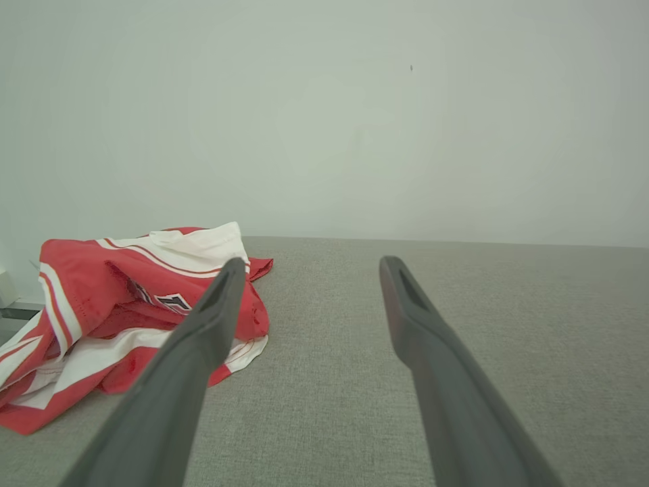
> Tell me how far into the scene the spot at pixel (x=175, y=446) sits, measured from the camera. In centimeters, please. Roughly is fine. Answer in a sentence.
The spot at pixel (x=175, y=446) is at a depth of 6cm.
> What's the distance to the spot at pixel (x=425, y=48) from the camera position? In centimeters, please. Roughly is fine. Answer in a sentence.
From the viewpoint of this photo, the spot at pixel (x=425, y=48) is 54cm away.
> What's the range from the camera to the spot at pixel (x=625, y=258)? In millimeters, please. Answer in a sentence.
The estimated depth of the spot at pixel (x=625, y=258) from the camera is 438mm.
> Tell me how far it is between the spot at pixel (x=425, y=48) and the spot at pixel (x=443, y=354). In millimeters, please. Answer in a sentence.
The actual distance between the spot at pixel (x=425, y=48) and the spot at pixel (x=443, y=354) is close to 599mm.
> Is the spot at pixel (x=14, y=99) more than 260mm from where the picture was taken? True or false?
True
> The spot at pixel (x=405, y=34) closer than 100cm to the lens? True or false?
True
